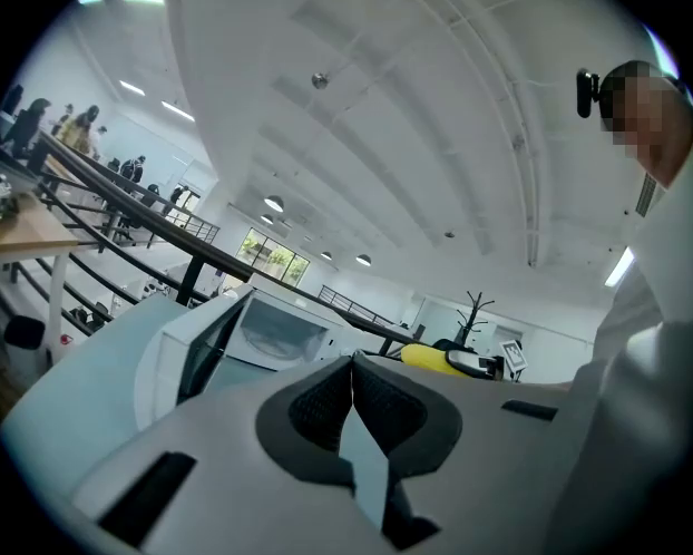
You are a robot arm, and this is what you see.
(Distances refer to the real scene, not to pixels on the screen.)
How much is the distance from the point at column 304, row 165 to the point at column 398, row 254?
That's roughly 387.3 centimetres.
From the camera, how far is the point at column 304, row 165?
The depth is 349.8 centimetres.
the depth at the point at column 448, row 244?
402.6 centimetres.
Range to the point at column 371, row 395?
Roughly 8.3 centimetres from the viewpoint.
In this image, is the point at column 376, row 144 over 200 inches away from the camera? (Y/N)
N.
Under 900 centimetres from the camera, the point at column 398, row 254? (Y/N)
Y.
